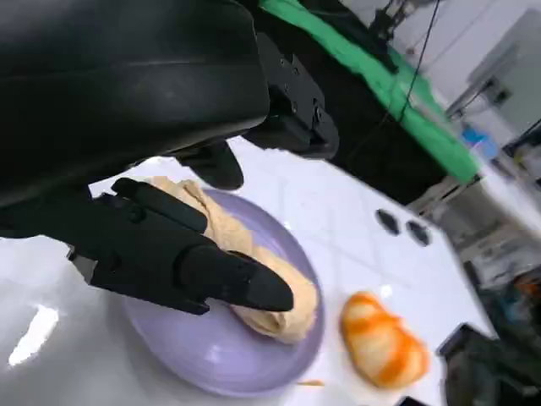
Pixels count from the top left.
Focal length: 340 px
The surface at (341, 271) appears at a camera distance of 42 cm.
The scene depth at the surface at (476, 71) is 130 cm.
Of the surface at (359, 235) and the lilac plate at (212, 363), the camera is farther from the surface at (359, 235).
The surface at (365, 52) has a depth from the camera of 98 cm.
The offset in depth of the surface at (222, 319) relative to the surface at (183, 360) is 4 cm.
The estimated depth of the surface at (260, 341) from the camera is 29 cm.
